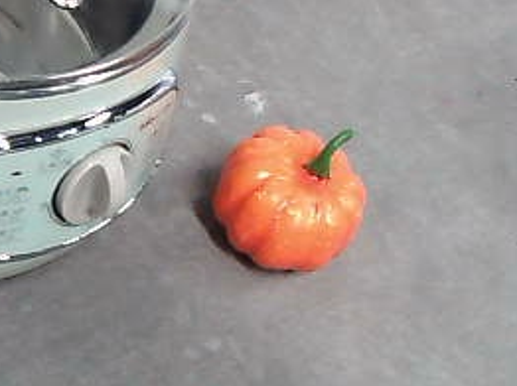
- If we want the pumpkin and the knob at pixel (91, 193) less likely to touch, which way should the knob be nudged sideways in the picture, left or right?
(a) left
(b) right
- (a)
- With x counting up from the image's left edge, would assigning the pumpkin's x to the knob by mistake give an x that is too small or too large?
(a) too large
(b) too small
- (a)
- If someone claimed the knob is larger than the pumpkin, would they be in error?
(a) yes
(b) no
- (a)
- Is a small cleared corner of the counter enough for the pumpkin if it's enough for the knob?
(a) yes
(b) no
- (b)
